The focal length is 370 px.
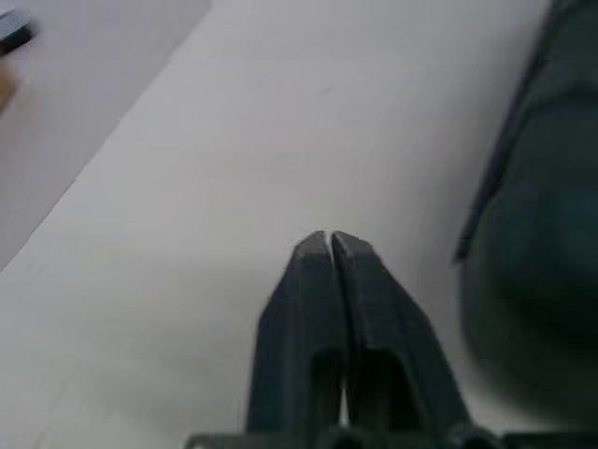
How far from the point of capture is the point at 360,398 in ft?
0.214

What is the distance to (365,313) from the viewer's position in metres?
0.063

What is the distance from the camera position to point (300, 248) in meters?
0.083

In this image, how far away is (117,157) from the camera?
22.4cm

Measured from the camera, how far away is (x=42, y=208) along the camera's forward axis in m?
0.215

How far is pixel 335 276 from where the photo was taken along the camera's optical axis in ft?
0.241

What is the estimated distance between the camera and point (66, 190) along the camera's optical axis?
0.219 m

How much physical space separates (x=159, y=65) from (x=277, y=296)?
0.879 ft

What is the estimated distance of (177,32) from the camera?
302 mm

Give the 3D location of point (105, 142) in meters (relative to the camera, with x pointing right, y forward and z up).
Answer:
(-0.124, 0.236, 0.054)

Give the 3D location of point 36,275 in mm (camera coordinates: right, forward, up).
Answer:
(-132, 184, -25)

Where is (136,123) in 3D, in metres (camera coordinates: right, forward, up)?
(-0.105, 0.240, 0.067)

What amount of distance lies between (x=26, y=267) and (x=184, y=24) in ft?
0.749

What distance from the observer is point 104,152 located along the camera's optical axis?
0.229 m
